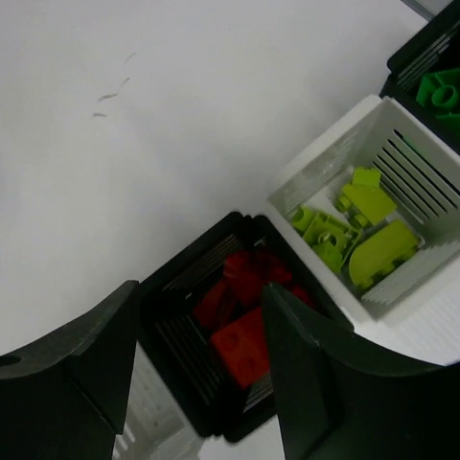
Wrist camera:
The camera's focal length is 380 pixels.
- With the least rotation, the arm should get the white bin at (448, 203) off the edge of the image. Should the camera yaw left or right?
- Left.
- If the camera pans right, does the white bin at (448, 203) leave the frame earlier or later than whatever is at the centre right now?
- Later.
